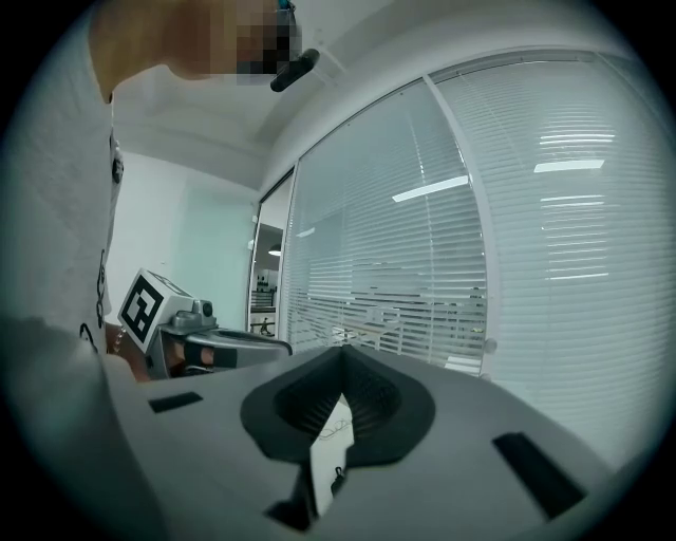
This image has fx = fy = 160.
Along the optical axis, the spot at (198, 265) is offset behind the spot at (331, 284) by sixty-two centimetres.
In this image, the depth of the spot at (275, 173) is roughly one hundred fifty-one centimetres.
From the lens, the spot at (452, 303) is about thirty-seven centimetres away.
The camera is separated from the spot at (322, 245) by eighty centimetres.
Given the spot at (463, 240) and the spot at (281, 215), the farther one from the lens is the spot at (281, 215).
